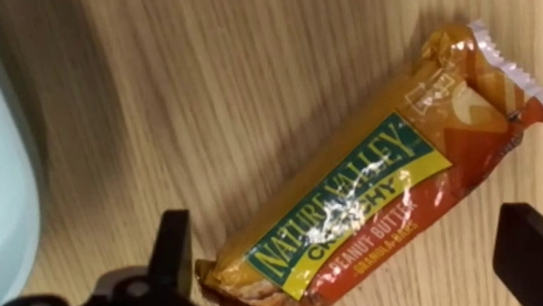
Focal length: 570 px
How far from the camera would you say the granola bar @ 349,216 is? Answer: 17.8 centimetres
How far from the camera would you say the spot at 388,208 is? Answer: 17.7 centimetres
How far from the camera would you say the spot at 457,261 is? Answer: 21.3 centimetres
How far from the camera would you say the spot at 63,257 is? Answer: 20.9 centimetres
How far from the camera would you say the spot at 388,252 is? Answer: 18.4 centimetres
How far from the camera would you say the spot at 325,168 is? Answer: 17.7 centimetres
